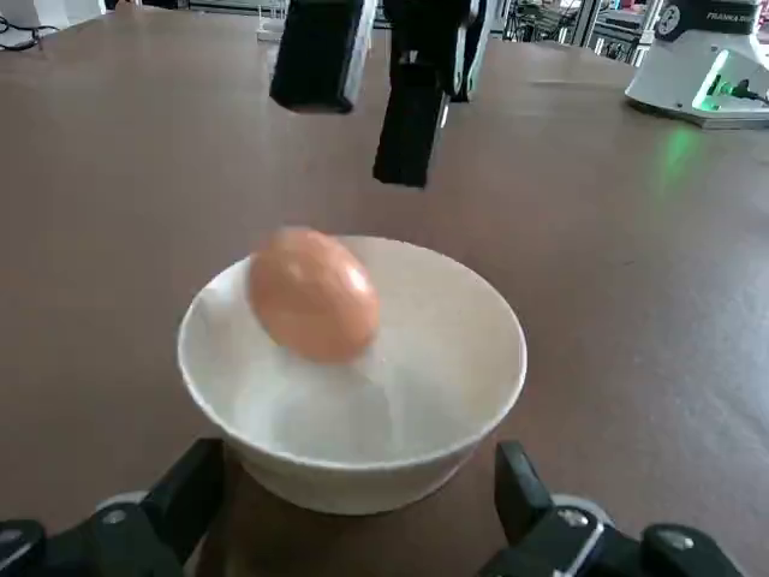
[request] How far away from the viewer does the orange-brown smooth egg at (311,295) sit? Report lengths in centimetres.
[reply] I'd say 16.9 cm.
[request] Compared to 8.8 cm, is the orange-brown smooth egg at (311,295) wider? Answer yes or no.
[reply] no
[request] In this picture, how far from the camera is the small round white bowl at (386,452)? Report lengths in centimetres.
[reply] I'd estimate 16.9 cm.
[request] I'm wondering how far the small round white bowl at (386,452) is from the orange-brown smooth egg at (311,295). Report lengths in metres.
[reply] Close to 0.063 m.
